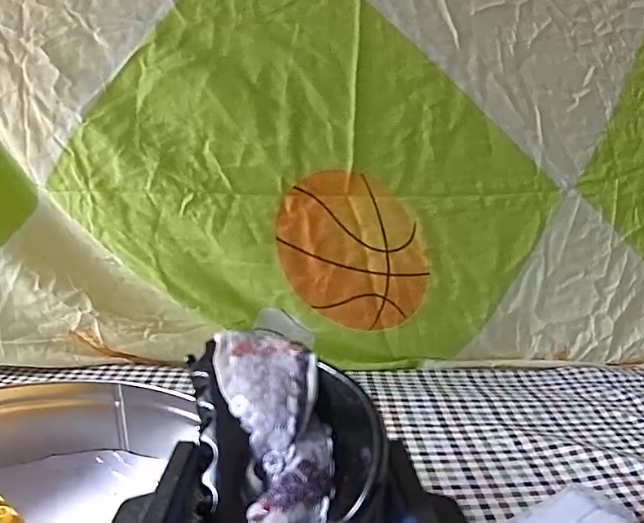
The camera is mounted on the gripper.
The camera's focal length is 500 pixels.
By my estimate, the spot at pixel 104,462 is 289mm from the camera.
By my estimate, the spot at pixel 59,336 is 476mm from the camera.
By my estimate, the spot at pixel 143,199 is 453mm from the camera.
By my estimate, the spot at pixel 72,25 is 412mm from the camera.
By my estimate, the spot at pixel 382,310 is 498mm from the camera.
